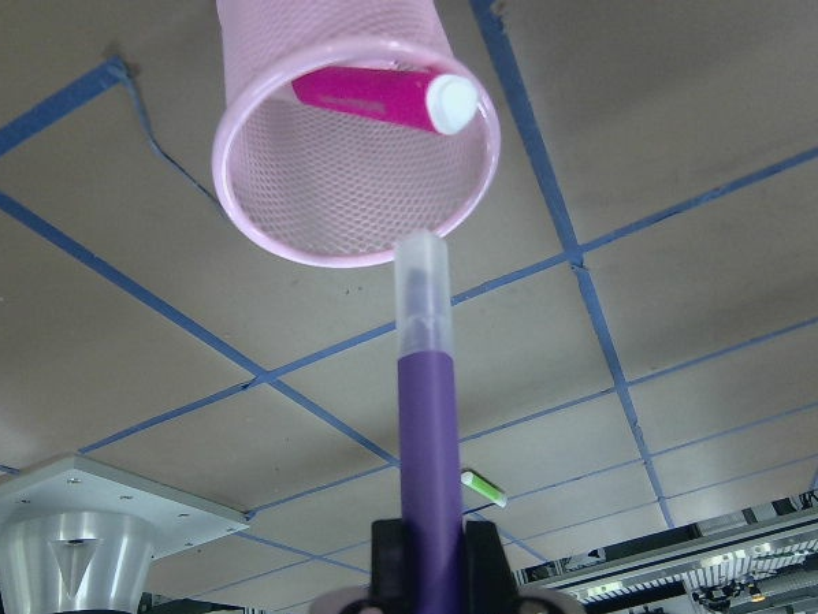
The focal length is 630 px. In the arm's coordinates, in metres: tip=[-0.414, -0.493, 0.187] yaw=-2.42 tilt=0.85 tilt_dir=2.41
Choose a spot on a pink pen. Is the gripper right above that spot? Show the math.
Pink pen: at (430, 101)
Going straight down, the gripper lands at: (357, 166)
Error right in the image ≈ 0.015 m
Error up in the image ≈ 0.065 m
Image right, in the arm's axes = (cos(yaw), sin(yaw)) = (cos(-2.42), sin(-2.42)) = (-0.751, -0.661)
Image up, in the arm's axes = (-sin(yaw), cos(yaw)) = (0.661, -0.751)
Move = error right × image right + error up × image up = 0.015 × (-0.751, -0.661) + 0.065 × (0.661, -0.751) = (0.032, -0.059) m
New position = tip + move = (-0.414, -0.493) + (0.032, -0.059) = (-0.382, -0.552) m
Length of the move = √(0.032² + (-0.059)²) = 0.067 m
Lined up (within 0.02 m)? 0.067 ≥ 0.02, so no
